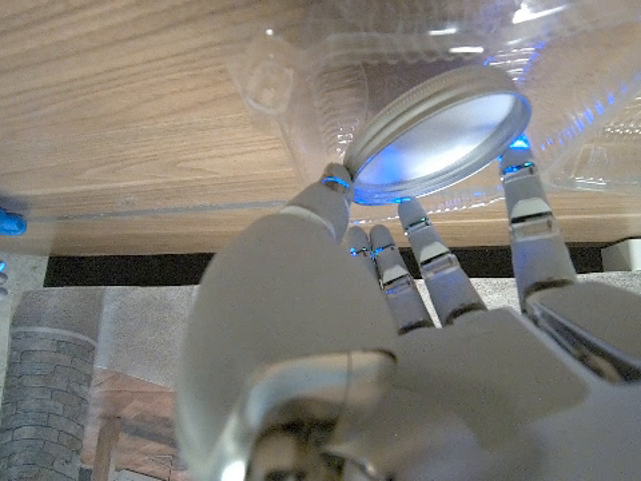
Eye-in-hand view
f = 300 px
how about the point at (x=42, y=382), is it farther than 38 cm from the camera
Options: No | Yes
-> Yes
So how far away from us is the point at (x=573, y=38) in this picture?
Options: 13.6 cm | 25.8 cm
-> 13.6 cm
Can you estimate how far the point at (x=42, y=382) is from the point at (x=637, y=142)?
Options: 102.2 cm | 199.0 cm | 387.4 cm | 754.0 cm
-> 102.2 cm
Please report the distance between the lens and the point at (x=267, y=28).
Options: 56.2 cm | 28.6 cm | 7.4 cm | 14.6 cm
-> 14.6 cm
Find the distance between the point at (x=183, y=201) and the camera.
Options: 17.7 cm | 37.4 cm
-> 37.4 cm
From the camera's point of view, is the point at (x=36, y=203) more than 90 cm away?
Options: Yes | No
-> No
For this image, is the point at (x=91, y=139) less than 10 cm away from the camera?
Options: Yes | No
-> No
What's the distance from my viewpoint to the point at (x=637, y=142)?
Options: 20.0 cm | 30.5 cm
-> 20.0 cm
